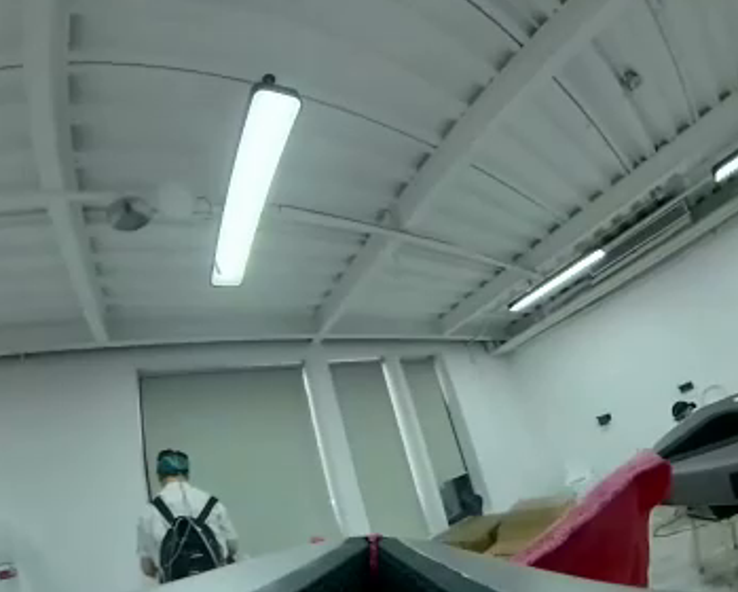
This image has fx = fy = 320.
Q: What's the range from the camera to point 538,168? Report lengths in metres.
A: Around 2.26 m.
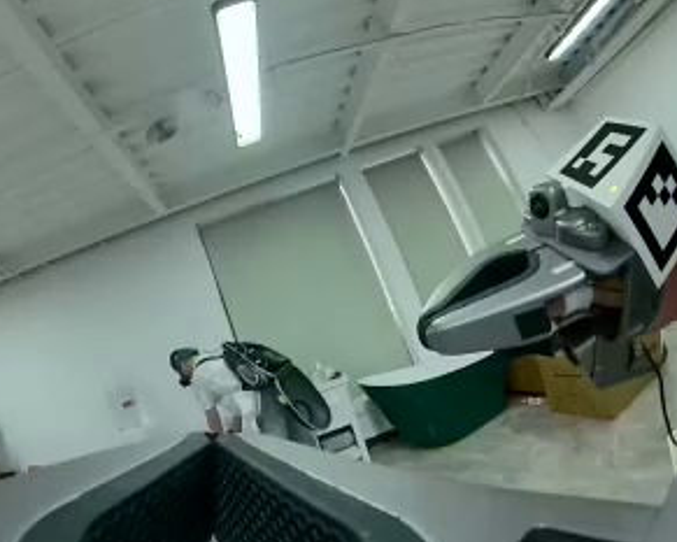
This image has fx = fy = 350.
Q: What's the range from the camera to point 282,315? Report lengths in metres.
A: Around 3.48 m.
